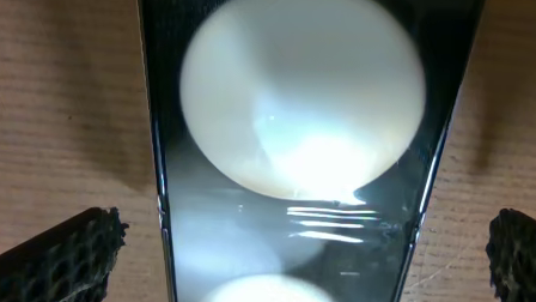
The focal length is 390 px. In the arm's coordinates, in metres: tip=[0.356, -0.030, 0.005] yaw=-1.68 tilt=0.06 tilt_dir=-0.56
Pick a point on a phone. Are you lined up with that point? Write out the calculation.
Phone: pixel (303, 95)
Spot straight below the gripper: (301, 211)
Error right in the picture ~ 0.000 m
Error up in the picture ~ 0.034 m
Picture right, in the arm's axes = (cos(yaw), sin(yaw)) = (cos(-1.68), sin(-1.68)) = (-0.109, -0.994)
Picture up, in the arm's axes = (-sin(yaw), cos(yaw)) = (0.994, -0.109)
Move = error right * picture right + error up * picture up = 0.000 * (-0.109, -0.994) + 0.034 * (0.994, -0.109) = (0.034, -0.004) m
New position = tip + move = (0.356, -0.030) + (0.034, -0.004) = (0.390, -0.034) m
Length of the move = sqrt(0.034**2 + (-0.004)**2) = 0.034 m
Lined up (within 0.02 m)? 0.034 >= 0.02, so no
